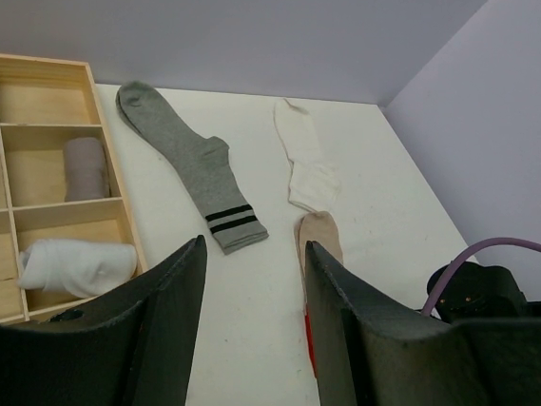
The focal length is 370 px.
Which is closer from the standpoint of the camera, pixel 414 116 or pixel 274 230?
pixel 274 230

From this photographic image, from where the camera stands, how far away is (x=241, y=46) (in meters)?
0.606

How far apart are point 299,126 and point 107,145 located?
0.379m

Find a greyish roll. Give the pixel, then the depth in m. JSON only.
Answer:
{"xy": [86, 167], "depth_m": 0.426}

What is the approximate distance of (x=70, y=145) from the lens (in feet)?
1.432

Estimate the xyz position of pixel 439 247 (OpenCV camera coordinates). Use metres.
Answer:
(0.342, 0.090, 0.750)

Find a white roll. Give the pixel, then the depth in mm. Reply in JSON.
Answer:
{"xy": [76, 265], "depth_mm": 356}

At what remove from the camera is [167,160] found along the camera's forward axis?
1.793ft

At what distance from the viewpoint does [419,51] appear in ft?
2.678

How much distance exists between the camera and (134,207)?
48.2cm

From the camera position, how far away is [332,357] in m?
0.085

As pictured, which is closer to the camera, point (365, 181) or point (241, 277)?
point (241, 277)

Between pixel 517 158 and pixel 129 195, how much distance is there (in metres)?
0.732

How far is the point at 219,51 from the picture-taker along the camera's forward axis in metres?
0.599

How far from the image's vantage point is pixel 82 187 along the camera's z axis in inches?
16.30

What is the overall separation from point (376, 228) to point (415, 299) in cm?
13.8

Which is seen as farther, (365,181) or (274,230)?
(365,181)

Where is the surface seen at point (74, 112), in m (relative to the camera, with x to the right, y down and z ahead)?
(-0.271, -0.125, 0.511)

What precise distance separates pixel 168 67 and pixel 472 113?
2.090ft
